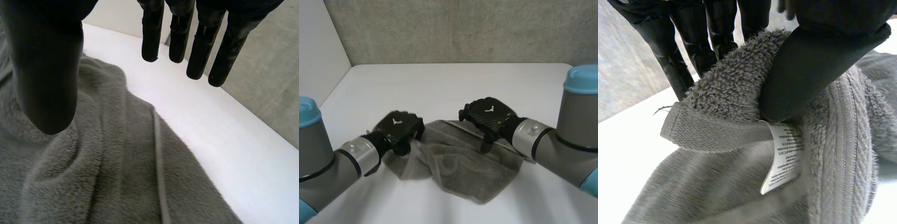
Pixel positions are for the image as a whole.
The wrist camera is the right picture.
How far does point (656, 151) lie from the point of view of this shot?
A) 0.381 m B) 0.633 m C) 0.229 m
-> A
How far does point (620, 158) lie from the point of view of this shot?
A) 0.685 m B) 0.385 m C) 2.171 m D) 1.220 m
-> B
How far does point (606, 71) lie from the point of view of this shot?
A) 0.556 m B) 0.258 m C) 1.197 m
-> A
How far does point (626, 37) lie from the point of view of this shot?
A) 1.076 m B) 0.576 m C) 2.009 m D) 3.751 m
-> B
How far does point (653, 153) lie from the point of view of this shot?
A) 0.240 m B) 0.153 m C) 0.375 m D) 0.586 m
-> C
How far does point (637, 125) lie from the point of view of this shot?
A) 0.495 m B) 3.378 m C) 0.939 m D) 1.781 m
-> A
